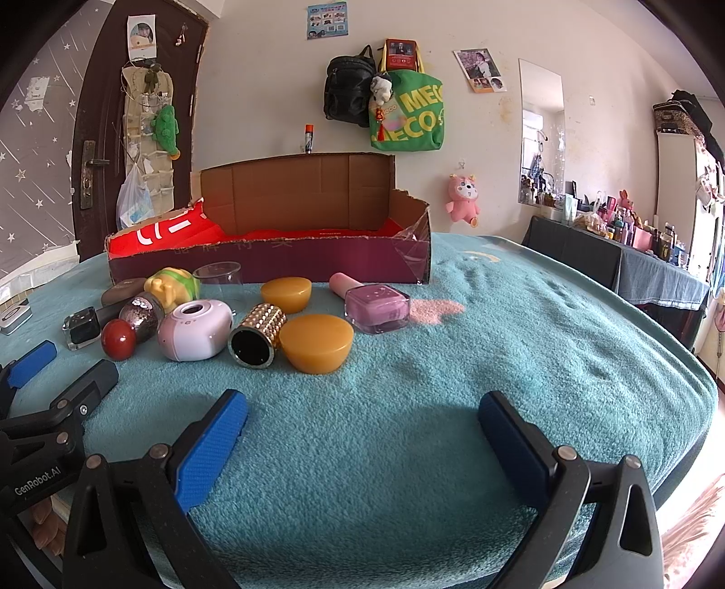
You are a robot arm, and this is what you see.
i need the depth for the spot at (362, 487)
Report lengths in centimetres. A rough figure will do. Approximately 8 cm.
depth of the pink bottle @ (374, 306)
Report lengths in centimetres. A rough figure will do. That's 17 cm.
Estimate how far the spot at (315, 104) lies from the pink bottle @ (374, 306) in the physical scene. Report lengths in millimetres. The distance is about 1337 mm.
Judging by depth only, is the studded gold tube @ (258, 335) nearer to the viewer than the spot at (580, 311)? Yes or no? Yes
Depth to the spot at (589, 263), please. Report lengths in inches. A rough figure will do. Looks like 31 in.
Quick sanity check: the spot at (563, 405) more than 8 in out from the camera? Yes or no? No
